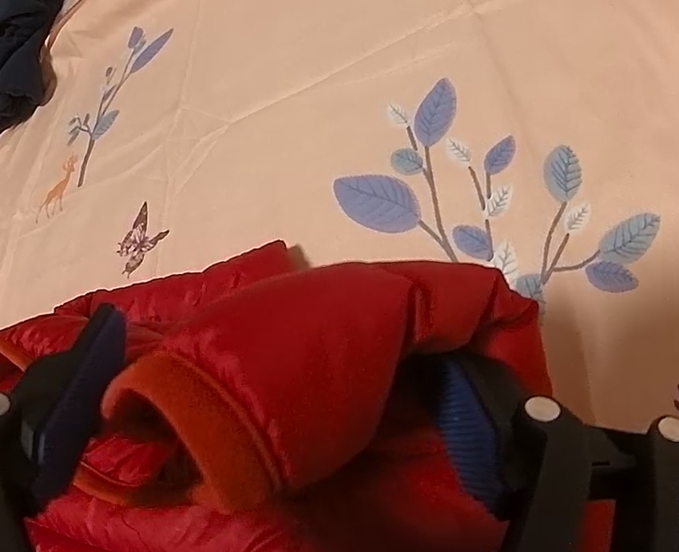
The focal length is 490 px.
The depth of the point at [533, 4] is 243 mm.
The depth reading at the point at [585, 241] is 190 mm.
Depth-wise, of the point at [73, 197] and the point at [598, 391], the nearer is the point at [598, 391].
